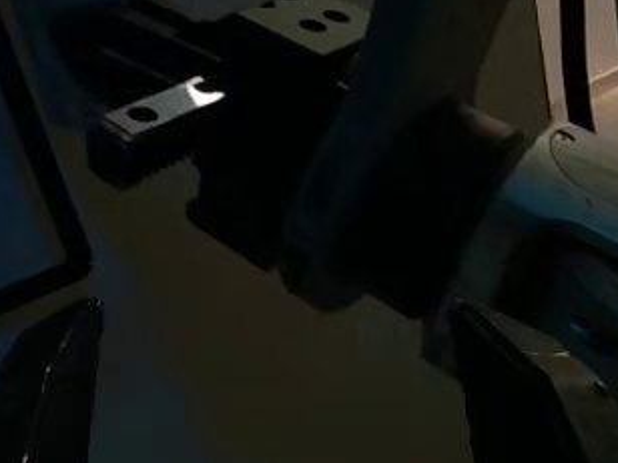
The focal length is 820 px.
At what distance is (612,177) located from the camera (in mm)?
151

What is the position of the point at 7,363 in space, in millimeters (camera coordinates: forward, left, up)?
(87, 33, -15)

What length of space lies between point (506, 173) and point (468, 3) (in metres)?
0.031

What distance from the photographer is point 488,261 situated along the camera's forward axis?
15.3 cm

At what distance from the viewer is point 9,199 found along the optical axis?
9.78 inches

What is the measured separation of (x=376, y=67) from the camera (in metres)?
0.142

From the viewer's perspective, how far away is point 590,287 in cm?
14.4

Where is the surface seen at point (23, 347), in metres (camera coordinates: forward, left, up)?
(0.090, 0.032, -0.013)

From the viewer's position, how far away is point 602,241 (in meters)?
0.143

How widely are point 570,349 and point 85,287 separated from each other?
17.7cm

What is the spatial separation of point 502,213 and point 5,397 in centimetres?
9.8

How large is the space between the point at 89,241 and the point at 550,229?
0.174m

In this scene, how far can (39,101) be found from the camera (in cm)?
25.0

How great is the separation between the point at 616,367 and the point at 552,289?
17mm

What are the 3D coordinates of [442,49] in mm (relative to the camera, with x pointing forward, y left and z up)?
(145, -23, 32)

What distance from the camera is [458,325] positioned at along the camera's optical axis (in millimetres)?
110

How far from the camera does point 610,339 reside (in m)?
0.144
